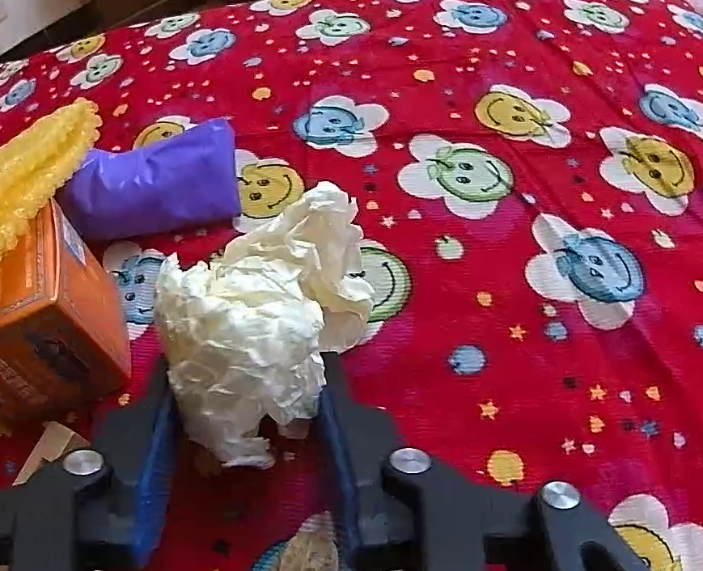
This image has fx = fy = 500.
Looking through the camera, the crumpled white paper wad near (255, 323) is about 9.9 cm away.
The distance between the lens and the orange cardboard box near (28, 323) is 10.1 cm.
The nearer to the camera, of pixel (135, 450) and the purple bag near (157, 179), is pixel (135, 450).
Relative to the camera, the cloth near (587, 188) sits at a depth of 15.4 cm.
The range from the camera to pixel (271, 315) is 10.2 cm.
